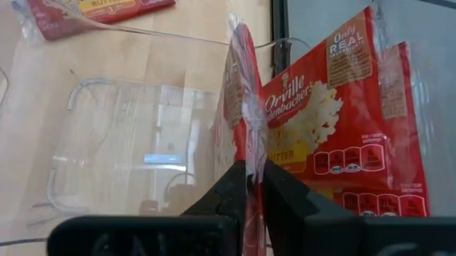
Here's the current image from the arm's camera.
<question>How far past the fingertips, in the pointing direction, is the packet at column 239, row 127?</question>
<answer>7 millimetres</answer>
